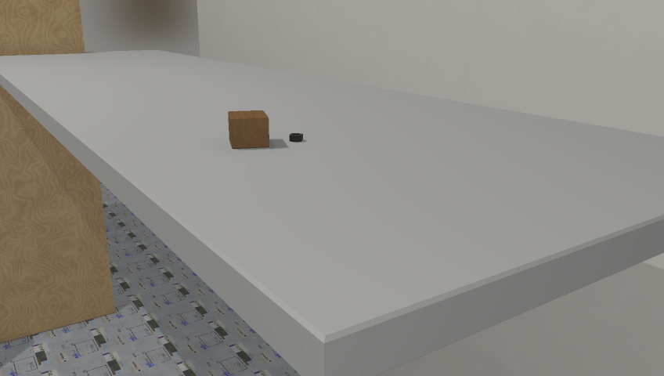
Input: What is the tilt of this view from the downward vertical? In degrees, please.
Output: 73 deg
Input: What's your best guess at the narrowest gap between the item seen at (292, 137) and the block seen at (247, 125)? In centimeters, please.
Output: 2.4 cm
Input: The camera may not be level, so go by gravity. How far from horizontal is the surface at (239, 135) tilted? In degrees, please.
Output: 90 deg
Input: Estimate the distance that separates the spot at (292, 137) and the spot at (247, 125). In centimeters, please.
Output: 5.5 cm
